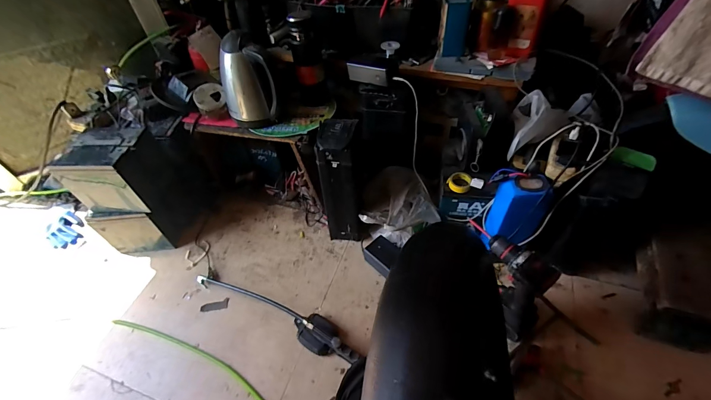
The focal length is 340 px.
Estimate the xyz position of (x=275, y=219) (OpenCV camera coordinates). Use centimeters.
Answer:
(-25.8, 6.2, 108.5)

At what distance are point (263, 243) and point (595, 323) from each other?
2.944 ft

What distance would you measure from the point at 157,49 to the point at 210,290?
0.80 metres

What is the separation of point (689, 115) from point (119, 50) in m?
1.63

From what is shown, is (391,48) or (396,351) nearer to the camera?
(396,351)

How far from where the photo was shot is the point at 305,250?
99.6 cm

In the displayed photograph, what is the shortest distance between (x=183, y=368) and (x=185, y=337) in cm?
7.5

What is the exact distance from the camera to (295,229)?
1.05m

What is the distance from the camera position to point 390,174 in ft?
3.08

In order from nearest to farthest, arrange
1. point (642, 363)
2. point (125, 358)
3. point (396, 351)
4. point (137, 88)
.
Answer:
point (396, 351)
point (642, 363)
point (125, 358)
point (137, 88)

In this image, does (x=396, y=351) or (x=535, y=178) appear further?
(x=535, y=178)

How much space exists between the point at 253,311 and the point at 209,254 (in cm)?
24.4

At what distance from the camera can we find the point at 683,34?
0.57m

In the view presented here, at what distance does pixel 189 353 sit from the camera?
82.2 cm

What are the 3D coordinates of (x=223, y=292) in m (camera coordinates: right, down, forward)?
(-0.360, 0.253, 0.921)

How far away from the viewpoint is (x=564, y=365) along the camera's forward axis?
2.416 feet

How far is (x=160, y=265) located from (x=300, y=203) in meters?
0.44

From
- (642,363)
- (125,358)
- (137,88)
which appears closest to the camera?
(642,363)

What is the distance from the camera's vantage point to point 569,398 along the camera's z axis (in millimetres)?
707

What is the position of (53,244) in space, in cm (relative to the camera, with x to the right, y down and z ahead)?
(-93.5, 13.9, 104.1)

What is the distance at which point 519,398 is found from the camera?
0.71 meters

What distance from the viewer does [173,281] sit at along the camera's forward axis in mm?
940
